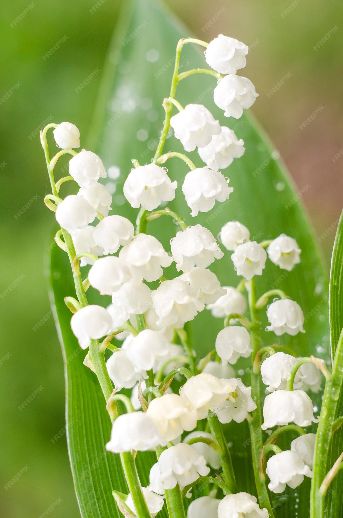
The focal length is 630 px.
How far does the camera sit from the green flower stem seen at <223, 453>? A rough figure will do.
4 inches.
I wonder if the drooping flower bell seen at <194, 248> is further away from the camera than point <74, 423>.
No.
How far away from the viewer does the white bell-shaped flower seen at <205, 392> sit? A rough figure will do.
4 inches.
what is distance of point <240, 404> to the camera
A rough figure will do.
4 inches.
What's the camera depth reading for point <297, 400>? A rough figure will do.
4 inches.
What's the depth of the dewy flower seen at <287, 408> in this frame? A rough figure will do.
4 inches.
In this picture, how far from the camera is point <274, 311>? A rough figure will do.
5 inches.
